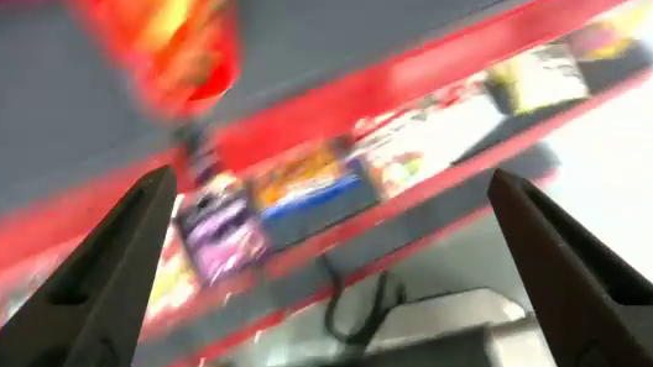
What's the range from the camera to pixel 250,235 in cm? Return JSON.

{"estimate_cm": 62.3}

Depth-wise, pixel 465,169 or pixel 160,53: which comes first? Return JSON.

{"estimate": "pixel 160,53"}

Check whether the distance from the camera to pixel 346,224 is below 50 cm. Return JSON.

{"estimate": false}

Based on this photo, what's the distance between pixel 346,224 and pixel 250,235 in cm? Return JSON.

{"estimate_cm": 15.7}

